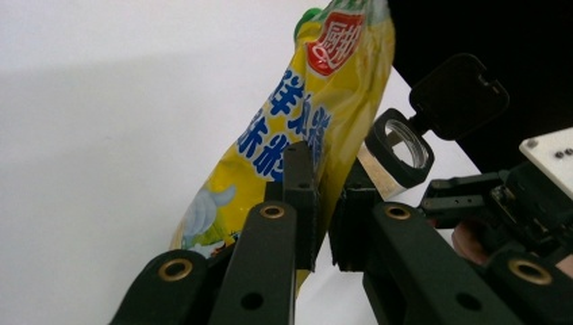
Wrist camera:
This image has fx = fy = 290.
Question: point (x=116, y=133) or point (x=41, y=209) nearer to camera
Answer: point (x=41, y=209)

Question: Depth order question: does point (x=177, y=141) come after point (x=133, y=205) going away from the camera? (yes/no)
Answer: yes

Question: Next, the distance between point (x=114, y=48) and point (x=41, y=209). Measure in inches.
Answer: 6.2 in

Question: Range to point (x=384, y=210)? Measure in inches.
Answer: 3.0 in

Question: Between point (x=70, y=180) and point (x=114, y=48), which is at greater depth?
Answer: point (x=114, y=48)

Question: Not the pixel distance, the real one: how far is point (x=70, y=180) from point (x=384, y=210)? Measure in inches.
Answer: 8.4 in

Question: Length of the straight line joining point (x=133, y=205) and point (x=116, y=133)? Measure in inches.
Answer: 2.4 in

